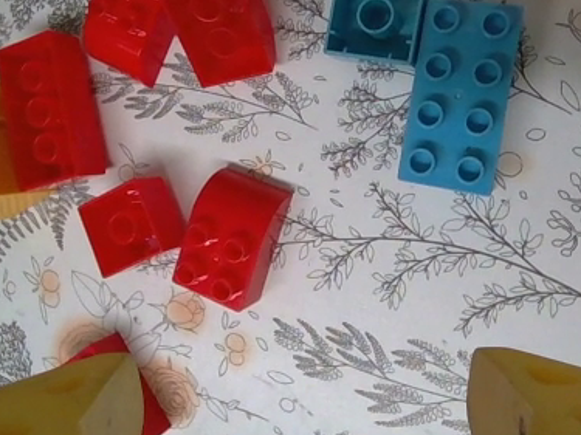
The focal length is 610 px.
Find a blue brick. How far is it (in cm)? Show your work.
Position in the image: (470, 39)
Edge pixels: (445, 188), (476, 3)
Span in the image = sqrt((476 - 445)**2 + (188 - 3)**2) = 188 px
Real span ~ 6.2 cm
Distance = focal length * real span / span in the image = 610 * 6.2 / 188 = 20.1 cm
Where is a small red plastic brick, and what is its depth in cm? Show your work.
Position in the image: (228, 242)
Edge pixels: (212, 297), (252, 177)
Span in the image = sqrt((252 - 212)**2 + (297 - 177)**2) = 126 px
Real span ~ 4.9 cm
Distance = focal length * real span / span in the image = 610 * 4.9 / 126 = 23.7 cm
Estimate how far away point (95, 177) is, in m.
0.274
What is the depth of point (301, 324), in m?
0.241
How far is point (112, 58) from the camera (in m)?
0.255
